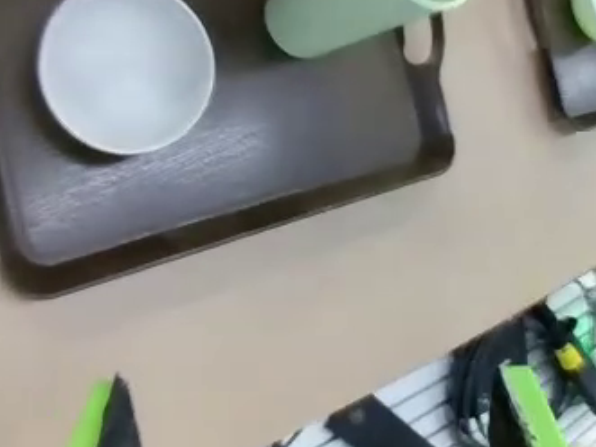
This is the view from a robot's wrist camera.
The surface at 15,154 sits 40.6 centimeters from the camera.
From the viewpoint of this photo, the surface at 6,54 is 40.7 centimeters away.
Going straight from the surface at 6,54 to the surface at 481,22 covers 46.2 centimeters.
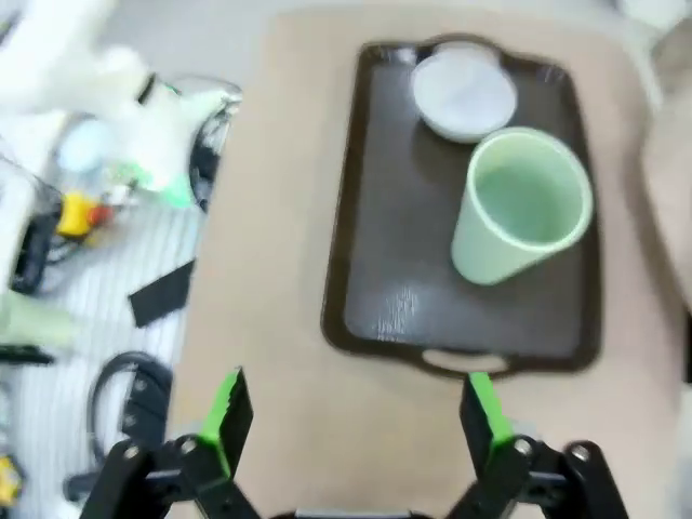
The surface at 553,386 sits 35.1 centimeters from the camera.
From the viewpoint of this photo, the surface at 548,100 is 43.2 centimeters away.
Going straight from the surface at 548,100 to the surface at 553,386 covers 35.3 centimeters.
